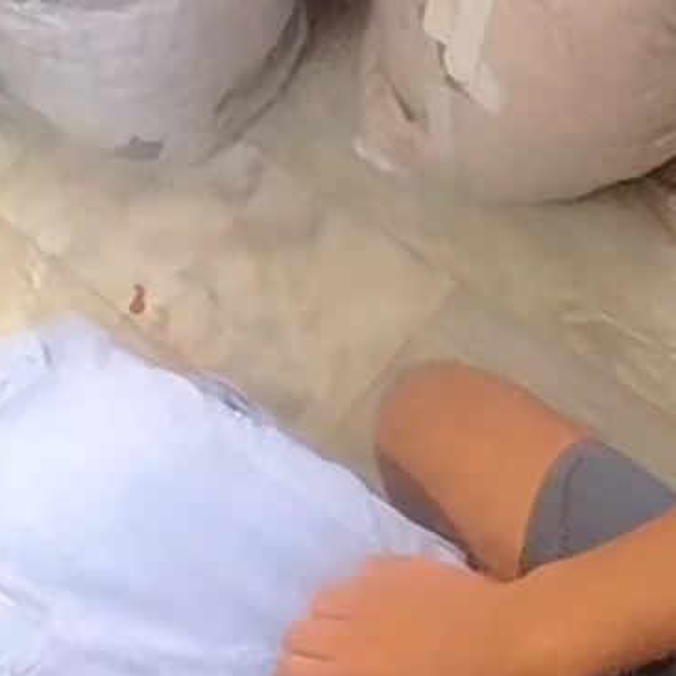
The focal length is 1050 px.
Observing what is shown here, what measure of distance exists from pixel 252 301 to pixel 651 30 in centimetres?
58.6

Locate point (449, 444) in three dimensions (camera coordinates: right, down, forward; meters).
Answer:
(0.075, 0.069, 0.714)

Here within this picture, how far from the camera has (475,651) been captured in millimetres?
509

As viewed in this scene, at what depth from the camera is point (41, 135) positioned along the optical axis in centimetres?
142.5

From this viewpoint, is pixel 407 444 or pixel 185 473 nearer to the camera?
pixel 185 473

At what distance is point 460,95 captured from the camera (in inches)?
47.10

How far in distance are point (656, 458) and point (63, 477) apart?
2.629 ft

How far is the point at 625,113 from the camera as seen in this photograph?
111.3 centimetres

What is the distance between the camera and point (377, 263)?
1.338m

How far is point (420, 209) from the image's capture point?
1.360 m

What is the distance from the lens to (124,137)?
1364 mm

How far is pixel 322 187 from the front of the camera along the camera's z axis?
4.617ft

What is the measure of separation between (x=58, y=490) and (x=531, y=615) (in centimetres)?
28.1

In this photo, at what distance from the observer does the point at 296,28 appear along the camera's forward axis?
1.453 m

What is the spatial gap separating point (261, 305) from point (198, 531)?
72.8 cm

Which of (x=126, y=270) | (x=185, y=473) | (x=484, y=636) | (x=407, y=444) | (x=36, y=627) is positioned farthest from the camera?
(x=126, y=270)

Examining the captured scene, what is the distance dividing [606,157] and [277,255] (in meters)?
0.436

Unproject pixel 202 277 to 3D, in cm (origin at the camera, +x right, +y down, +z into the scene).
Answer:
(-17.4, -7.9, 135.5)

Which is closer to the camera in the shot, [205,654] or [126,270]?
[205,654]

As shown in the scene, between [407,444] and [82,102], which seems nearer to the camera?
[407,444]

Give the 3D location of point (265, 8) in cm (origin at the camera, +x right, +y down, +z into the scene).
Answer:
(-9.5, -42.7, 131.7)

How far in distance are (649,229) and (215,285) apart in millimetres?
570

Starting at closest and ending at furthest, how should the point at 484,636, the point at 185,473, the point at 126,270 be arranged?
the point at 484,636 → the point at 185,473 → the point at 126,270
